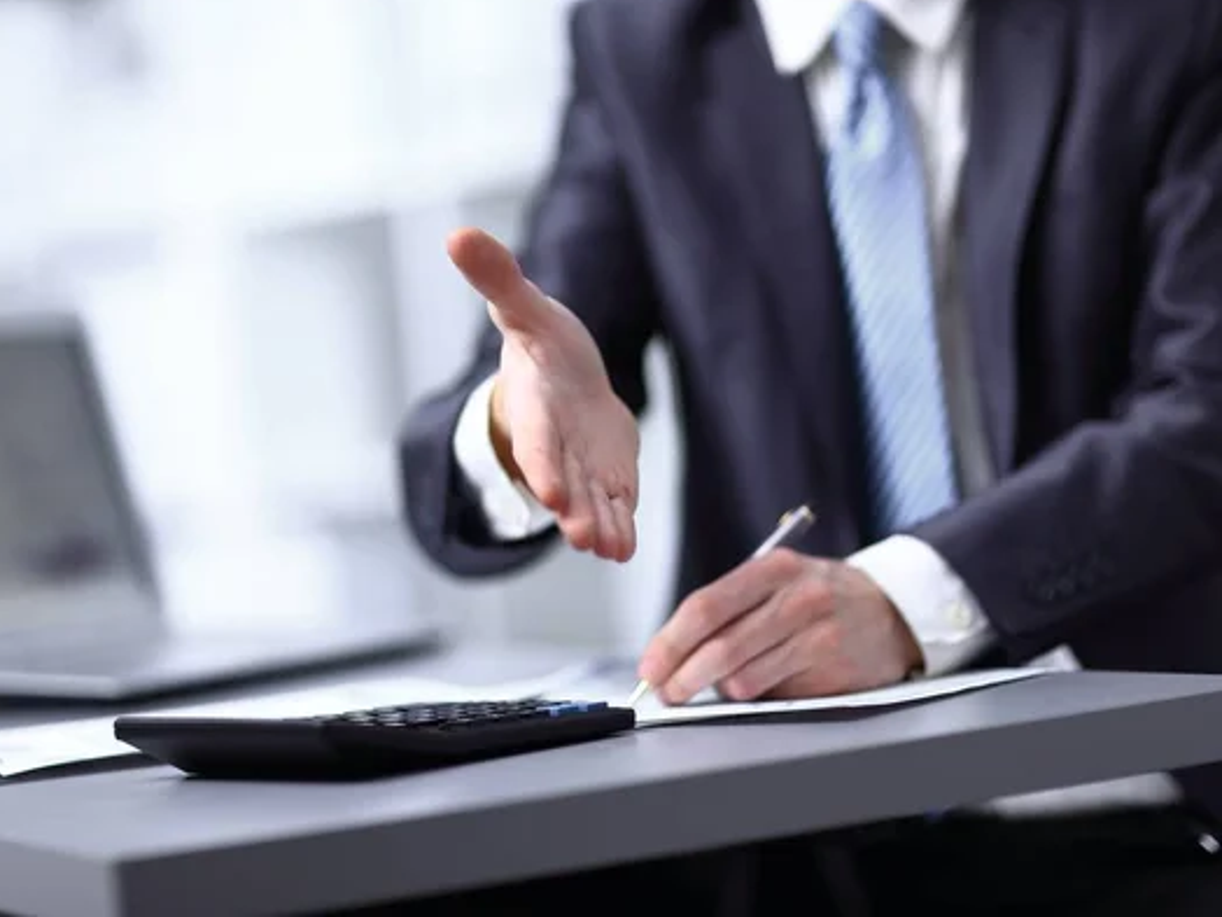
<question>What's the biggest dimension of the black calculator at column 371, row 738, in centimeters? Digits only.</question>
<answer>20</answer>
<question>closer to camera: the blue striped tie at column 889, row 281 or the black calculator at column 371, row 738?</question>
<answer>black calculator</answer>
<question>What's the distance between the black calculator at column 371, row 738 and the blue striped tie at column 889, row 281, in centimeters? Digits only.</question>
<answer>73</answer>
